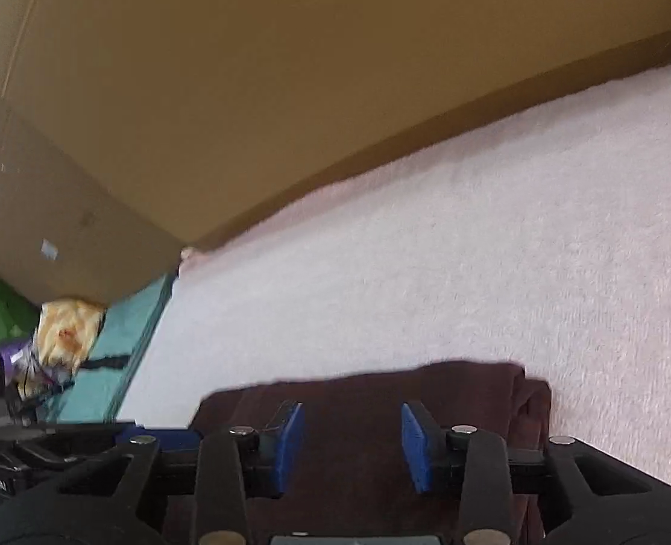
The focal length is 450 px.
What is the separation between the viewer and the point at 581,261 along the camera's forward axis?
0.216 m

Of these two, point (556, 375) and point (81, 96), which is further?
point (81, 96)

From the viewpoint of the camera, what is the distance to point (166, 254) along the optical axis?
0.689 meters

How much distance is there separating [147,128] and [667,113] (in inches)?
18.93

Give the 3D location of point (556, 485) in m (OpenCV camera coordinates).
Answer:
(0.040, 0.038, 0.068)

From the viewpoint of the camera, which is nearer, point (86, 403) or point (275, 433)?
point (275, 433)

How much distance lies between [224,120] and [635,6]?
0.376 metres

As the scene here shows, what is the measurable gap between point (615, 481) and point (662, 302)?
146 millimetres

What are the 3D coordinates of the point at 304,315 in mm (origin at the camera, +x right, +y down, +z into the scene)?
(-26, 35, 371)

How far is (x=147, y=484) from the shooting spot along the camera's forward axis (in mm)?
72

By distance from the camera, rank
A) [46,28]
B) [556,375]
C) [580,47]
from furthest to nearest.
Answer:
[46,28], [580,47], [556,375]

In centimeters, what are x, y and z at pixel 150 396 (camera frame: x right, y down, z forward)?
(-23.0, 14.9, 50.7)

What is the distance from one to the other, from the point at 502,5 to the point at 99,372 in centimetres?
85.0

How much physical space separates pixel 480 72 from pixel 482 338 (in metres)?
0.214

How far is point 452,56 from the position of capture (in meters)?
0.312

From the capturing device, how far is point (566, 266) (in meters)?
0.221

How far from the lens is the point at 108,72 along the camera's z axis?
387mm

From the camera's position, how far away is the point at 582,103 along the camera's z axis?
0.288 metres

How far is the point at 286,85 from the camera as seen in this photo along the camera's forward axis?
1.221 feet

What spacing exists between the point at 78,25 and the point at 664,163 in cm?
48.9

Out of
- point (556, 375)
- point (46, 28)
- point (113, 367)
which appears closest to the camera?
point (556, 375)

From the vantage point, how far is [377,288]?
1.063 ft

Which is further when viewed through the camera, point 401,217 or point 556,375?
point 401,217
